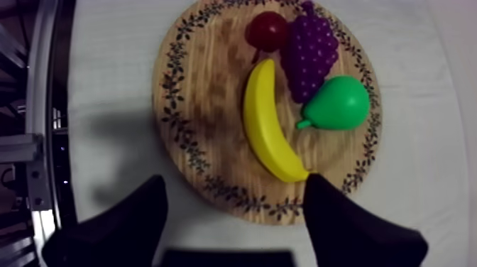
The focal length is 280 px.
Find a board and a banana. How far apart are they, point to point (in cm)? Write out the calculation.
Board: pixel (202, 66), depth ≈ 29.5 cm
Banana: pixel (274, 151), depth ≈ 27.5 cm
Gap across the image ≈ 11.9 cm
Depth gap = 29.5 - 27.5 = 2.0 cm
Total distance = sqrt(gap across the image^2 + depth gap^2) = sqrt(11.9^2 + 2.0^2) = 12.1 cm
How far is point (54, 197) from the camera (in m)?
0.23
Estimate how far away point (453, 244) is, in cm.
41.0
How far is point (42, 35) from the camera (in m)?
0.24
